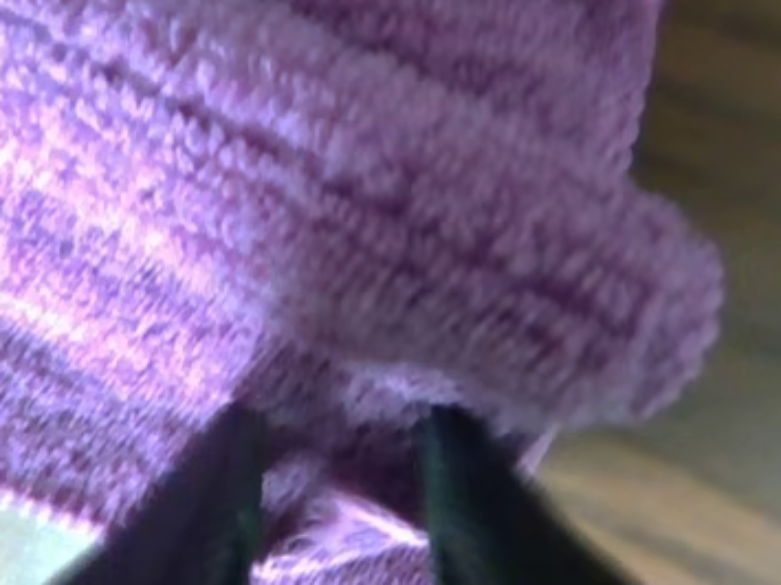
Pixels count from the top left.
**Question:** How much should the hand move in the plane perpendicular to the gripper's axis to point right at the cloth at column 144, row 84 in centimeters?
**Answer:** About 1.8cm to the left and 5.2cm up.

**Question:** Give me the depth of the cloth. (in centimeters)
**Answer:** It's about 7.0cm away.

